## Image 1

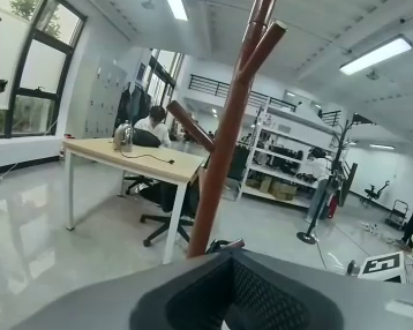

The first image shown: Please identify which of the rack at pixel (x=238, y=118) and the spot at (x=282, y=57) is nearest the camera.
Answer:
Of the rack at pixel (x=238, y=118) and the spot at (x=282, y=57), the shallower in depth is the rack at pixel (x=238, y=118).
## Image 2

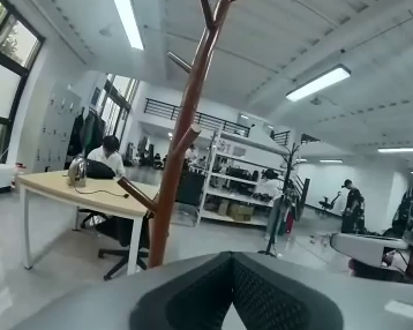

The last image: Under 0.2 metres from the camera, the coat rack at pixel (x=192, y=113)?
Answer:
no
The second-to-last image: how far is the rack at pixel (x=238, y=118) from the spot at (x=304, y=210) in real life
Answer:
The distance of the spot at (x=304, y=210) from the rack at pixel (x=238, y=118) is about 3.76 metres.
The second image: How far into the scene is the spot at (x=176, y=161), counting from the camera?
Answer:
The distance between the lens and the spot at (x=176, y=161) is 0.32 metres.
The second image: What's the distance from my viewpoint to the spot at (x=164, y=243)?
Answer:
The spot at (x=164, y=243) appears at a camera distance of 0.33 metres.
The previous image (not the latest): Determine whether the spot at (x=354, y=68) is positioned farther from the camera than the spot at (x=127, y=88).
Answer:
no
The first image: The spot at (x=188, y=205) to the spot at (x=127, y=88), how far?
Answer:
Straight-line distance, the spot at (x=188, y=205) to the spot at (x=127, y=88): 3.65 metres.
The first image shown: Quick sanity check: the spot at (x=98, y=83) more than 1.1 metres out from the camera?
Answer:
yes
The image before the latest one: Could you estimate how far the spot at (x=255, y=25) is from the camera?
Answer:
The spot at (x=255, y=25) lies at roughly 0.21 metres from the camera.
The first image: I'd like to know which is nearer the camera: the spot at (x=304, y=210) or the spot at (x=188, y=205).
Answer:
Checking the spot at (x=304, y=210) against the spot at (x=188, y=205), the one with less depth is the spot at (x=188, y=205).
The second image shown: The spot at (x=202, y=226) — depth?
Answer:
The range from the camera to the spot at (x=202, y=226) is 3.08 metres.
